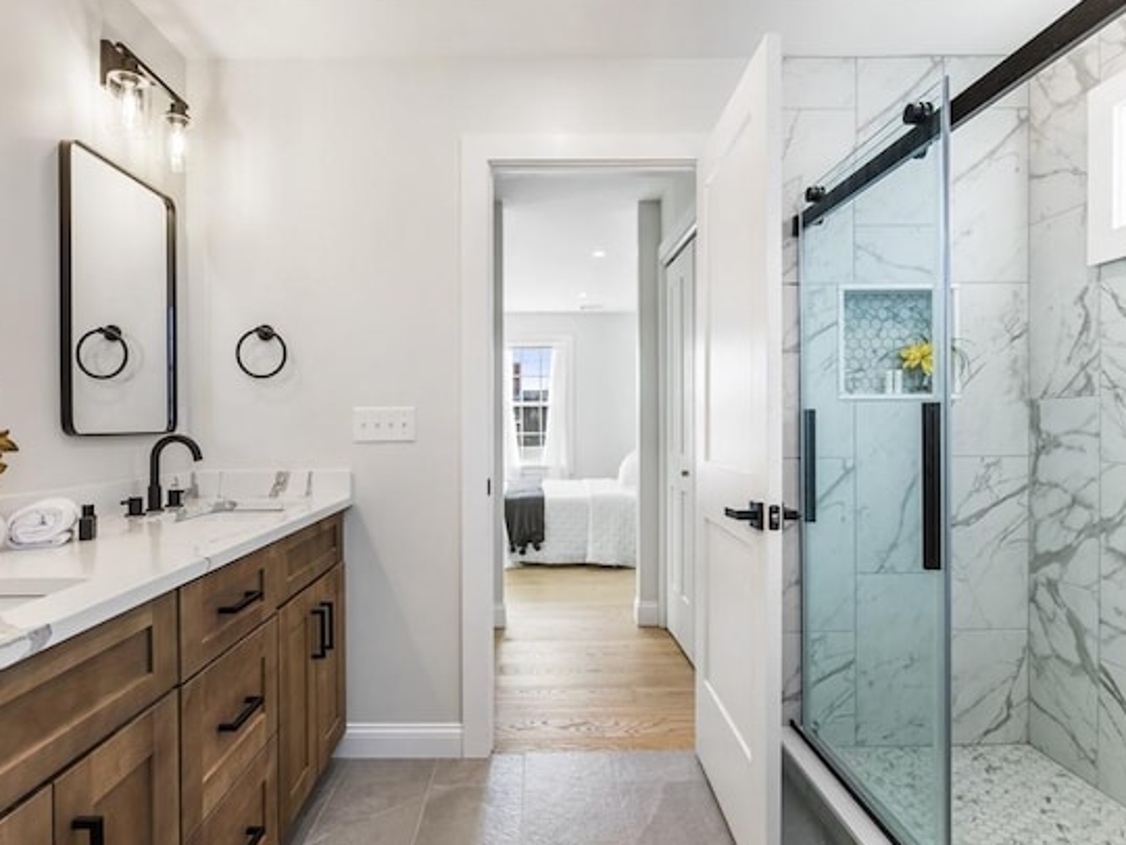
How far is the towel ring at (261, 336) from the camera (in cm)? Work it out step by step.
Edges: (261, 324), (261, 380)
Real size ≈ 19.4 cm
Apparent size = 380 - 324 = 56 px
Focal length ≈ 660 px
Depth = focal length * real size / apparent size = 660 * 19.4 / 56 = 228.6 cm
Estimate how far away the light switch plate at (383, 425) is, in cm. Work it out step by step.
Edges: (352, 424), (415, 424)
Real size ≈ 21.9 cm
Apparent size = 415 - 352 = 63 px
Depth = focal length * real size / apparent size = 660 * 21.9 / 63 = 229.4 cm
